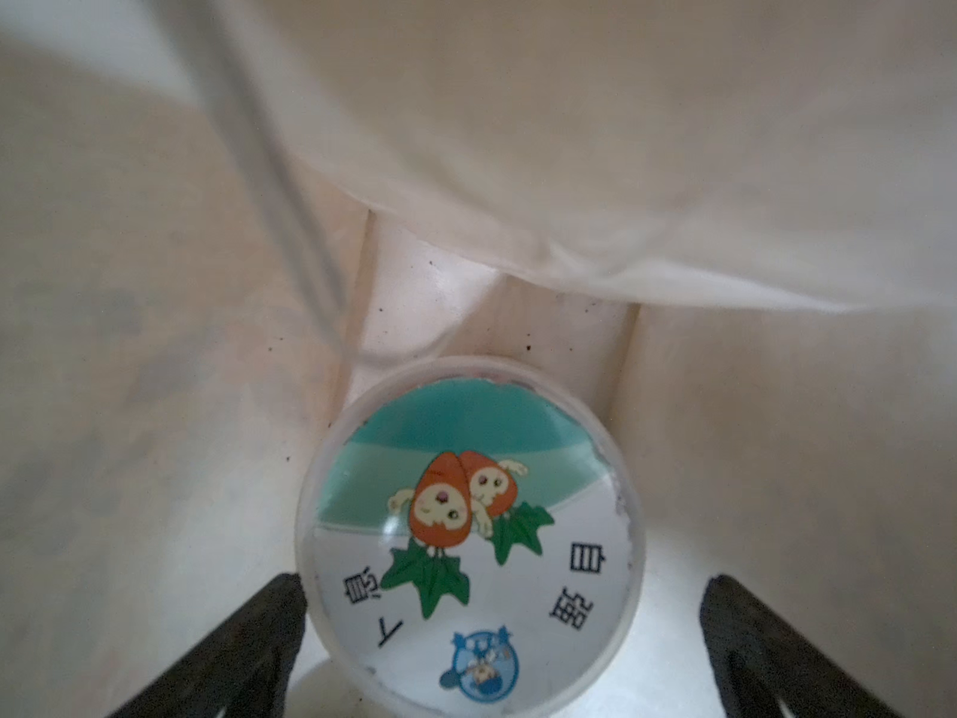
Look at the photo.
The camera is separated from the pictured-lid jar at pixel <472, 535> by 9.7 cm.
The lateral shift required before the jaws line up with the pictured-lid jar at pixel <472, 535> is 0.7 cm left.
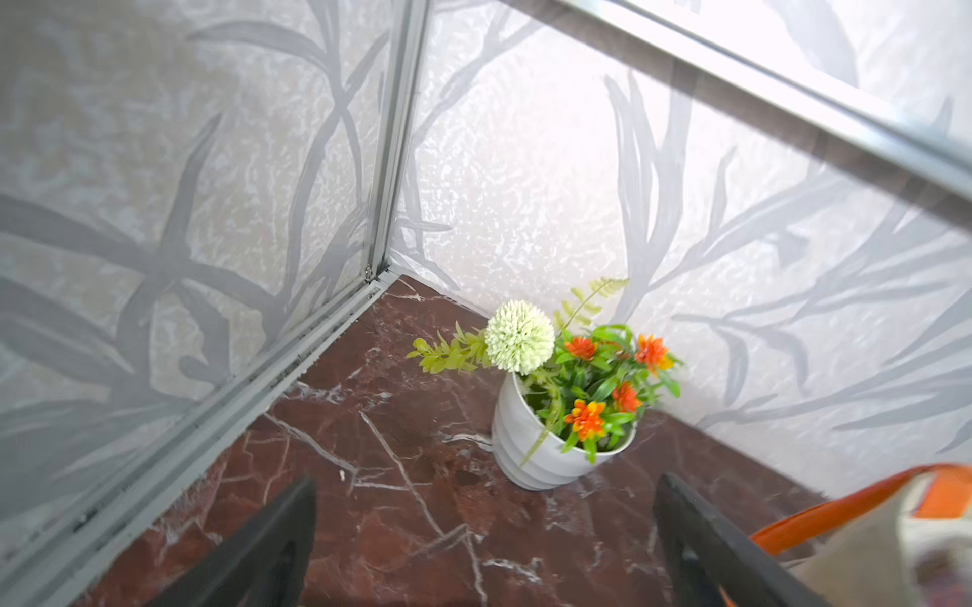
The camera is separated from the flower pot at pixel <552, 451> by 29.0 cm.
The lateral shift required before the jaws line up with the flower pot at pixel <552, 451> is 5.9 cm right.
